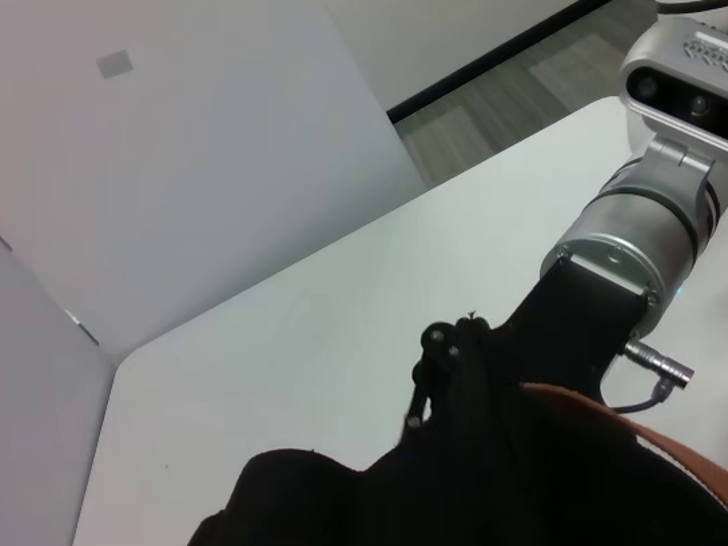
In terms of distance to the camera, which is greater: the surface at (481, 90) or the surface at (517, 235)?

The surface at (481, 90), it's more distant.

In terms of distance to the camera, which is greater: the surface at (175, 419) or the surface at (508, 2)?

The surface at (508, 2), it's more distant.

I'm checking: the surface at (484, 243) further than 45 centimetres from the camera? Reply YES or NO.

YES

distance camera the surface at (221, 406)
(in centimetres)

The depth is 72.9 centimetres.

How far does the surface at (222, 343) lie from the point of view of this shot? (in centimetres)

That's 81.4 centimetres.

